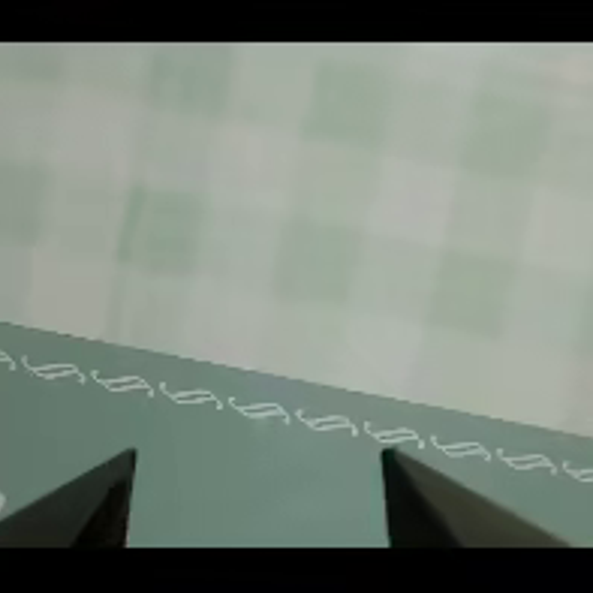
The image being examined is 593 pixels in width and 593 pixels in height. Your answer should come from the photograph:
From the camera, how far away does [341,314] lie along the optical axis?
1.210ft

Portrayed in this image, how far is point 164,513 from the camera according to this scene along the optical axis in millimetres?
361

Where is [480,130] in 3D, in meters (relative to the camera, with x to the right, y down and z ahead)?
(0.095, -0.086, 0.373)

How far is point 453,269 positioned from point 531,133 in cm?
8.1

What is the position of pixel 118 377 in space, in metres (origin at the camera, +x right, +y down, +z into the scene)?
(-0.094, 0.043, 0.359)

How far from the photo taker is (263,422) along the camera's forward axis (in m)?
0.37

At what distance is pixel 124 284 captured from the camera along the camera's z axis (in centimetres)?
35.9

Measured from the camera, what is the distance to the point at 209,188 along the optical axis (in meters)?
0.36

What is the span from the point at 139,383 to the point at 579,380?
0.771 ft

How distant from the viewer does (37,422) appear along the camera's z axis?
0.35 meters

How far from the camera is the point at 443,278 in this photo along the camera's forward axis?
37.3cm

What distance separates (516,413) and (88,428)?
0.23 m

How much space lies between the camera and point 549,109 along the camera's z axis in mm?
375

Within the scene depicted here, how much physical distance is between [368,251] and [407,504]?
211mm

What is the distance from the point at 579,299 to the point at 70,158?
27.8cm

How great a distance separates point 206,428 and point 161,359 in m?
0.04

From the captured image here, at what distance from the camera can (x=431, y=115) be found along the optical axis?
0.37m

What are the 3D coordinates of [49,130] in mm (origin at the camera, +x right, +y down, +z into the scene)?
(-127, -86, 354)
